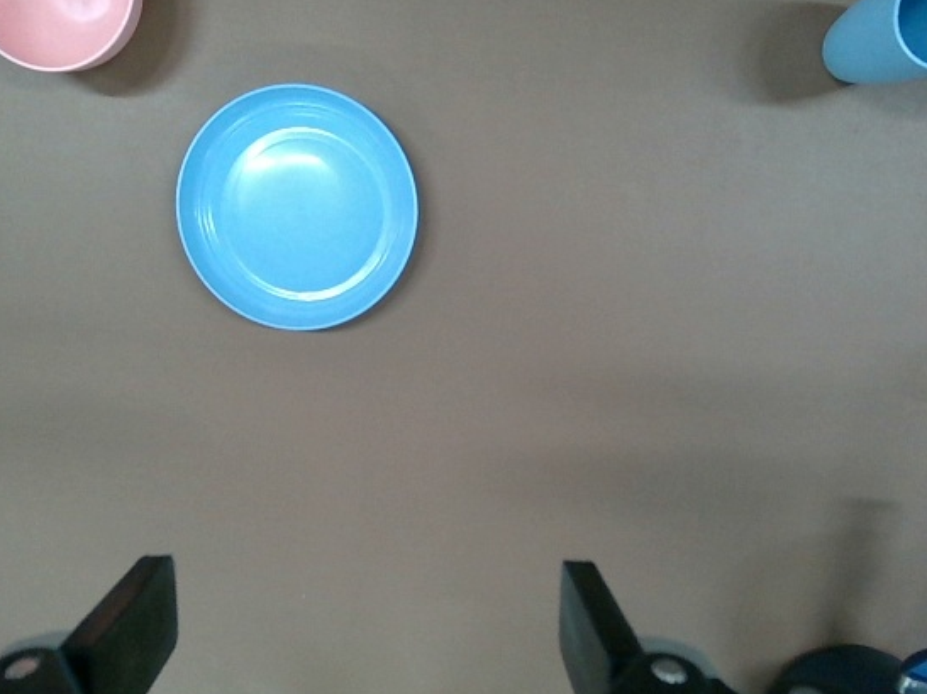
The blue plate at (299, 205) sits 43 centimeters from the gripper's fingertips.
